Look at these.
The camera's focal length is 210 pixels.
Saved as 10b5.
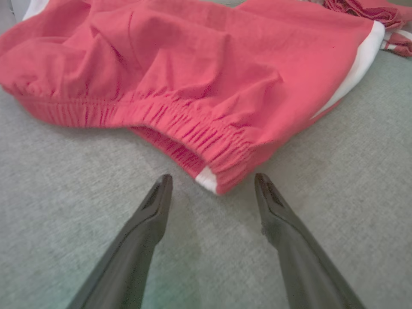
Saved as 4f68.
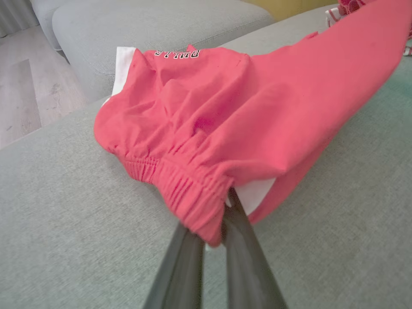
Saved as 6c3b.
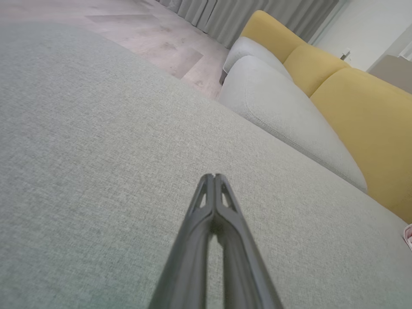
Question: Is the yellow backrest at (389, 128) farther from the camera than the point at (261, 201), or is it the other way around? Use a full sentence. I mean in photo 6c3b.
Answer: For the yellow backrest at (389, 128) versus the point at (261, 201), the deeper object is the yellow backrest at (389, 128).

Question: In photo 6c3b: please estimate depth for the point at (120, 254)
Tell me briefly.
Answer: The camera depth at the point at (120, 254) is 5.3 in.

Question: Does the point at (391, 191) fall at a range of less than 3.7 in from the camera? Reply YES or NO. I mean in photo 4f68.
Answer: NO.

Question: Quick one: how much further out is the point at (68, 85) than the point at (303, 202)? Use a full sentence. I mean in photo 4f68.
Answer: Taking the point at (303, 202) as the reference, the point at (68, 85) is farther away by 41.9 in.

